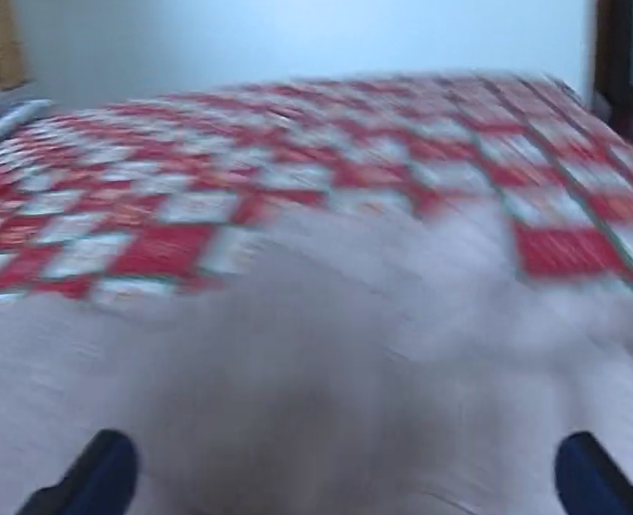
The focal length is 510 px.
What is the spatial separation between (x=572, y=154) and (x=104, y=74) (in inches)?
80.95

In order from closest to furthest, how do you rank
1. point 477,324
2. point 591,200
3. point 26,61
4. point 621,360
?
point 621,360
point 477,324
point 591,200
point 26,61

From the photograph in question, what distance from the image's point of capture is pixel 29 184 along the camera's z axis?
2.643 ft

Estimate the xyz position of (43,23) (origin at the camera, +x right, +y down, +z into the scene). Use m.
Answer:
(-1.269, -1.097, 1.950)

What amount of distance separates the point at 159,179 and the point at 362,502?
1.982 ft

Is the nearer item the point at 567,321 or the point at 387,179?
the point at 567,321

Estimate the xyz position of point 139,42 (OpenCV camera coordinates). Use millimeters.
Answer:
(-769, -935, 1989)

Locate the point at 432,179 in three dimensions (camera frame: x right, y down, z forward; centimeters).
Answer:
(13.6, -9.2, 58.6)

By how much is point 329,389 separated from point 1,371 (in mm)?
224

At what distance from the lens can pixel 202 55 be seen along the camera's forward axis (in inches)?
78.67

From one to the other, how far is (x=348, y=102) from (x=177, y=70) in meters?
1.308

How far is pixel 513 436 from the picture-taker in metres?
0.229

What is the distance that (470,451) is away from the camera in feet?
0.740

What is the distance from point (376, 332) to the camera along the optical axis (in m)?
0.297

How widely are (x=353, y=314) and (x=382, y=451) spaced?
0.104m

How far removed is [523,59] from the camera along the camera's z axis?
184.4cm

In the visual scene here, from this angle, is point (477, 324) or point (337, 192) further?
point (337, 192)

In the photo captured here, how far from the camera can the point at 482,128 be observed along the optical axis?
0.766 meters

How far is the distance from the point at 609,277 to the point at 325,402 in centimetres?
27.4

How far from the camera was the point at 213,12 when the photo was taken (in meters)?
1.903

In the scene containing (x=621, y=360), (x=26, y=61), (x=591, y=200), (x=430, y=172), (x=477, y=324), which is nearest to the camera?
(x=621, y=360)

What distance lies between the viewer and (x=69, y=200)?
70.1cm

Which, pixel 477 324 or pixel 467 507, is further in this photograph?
pixel 477 324
